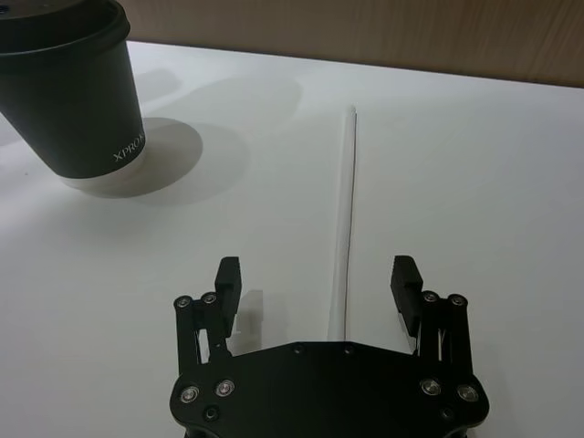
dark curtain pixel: no dark curtain visible
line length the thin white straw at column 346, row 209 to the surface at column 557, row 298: 5.0 inches
